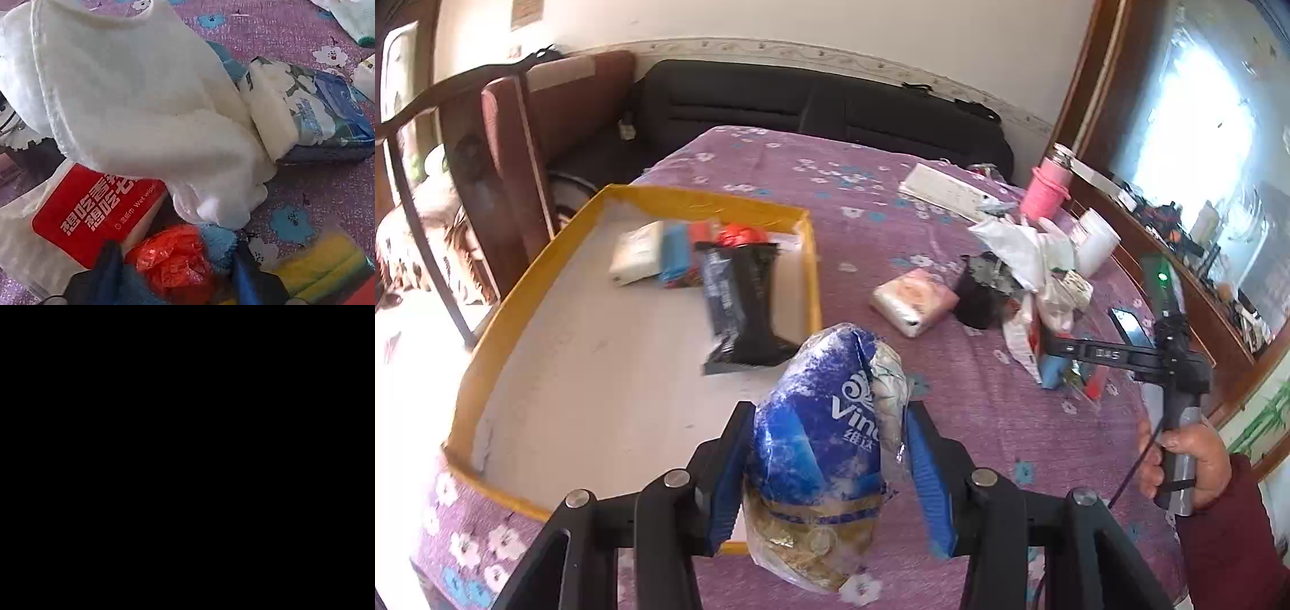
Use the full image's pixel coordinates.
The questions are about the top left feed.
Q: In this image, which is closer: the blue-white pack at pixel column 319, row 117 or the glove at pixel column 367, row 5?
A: the blue-white pack
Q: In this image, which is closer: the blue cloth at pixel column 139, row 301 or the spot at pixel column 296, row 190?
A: the blue cloth at pixel column 139, row 301
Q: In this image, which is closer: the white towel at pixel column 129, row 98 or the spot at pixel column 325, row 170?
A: the white towel at pixel column 129, row 98
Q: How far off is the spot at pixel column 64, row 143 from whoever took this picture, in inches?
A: 3.9 in
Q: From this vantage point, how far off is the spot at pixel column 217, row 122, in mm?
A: 122 mm
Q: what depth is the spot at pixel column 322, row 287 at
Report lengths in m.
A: 0.104 m
